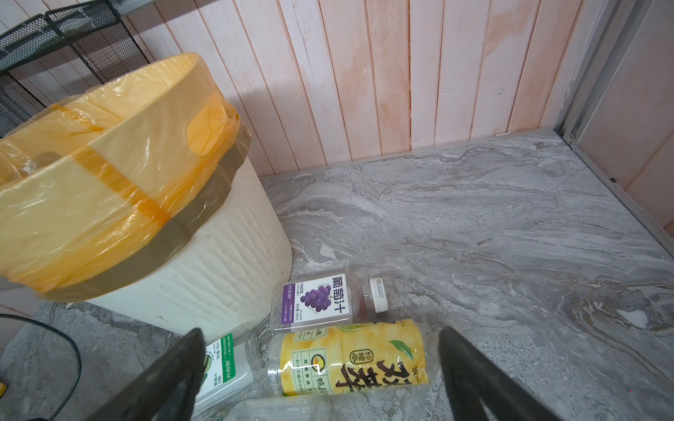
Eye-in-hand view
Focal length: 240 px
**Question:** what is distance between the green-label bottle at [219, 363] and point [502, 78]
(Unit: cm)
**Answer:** The distance separating the green-label bottle at [219, 363] and point [502, 78] is roughly 62.5 centimetres.

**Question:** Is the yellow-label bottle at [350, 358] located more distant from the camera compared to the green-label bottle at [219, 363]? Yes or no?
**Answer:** No

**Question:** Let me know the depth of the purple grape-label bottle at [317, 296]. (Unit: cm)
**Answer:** The z-distance from the camera to the purple grape-label bottle at [317, 296] is 31.8 centimetres.

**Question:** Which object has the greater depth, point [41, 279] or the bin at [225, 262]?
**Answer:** Of point [41, 279] and the bin at [225, 262], the camera is farther from the bin at [225, 262].

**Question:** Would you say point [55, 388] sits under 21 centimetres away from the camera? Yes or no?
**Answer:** No

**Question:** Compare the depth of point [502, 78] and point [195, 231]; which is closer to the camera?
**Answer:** Of point [502, 78] and point [195, 231], nearest the camera position is point [195, 231].

